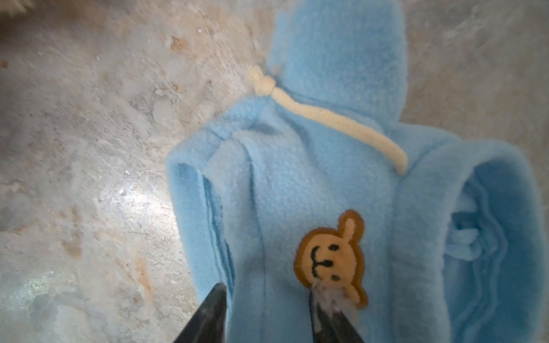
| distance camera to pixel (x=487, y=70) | 4 inches. |
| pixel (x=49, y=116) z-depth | 4 inches. |
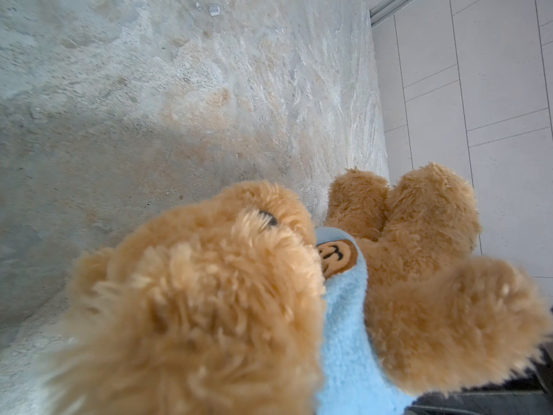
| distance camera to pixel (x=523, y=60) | 22 inches. |
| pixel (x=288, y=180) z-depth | 13 inches. |
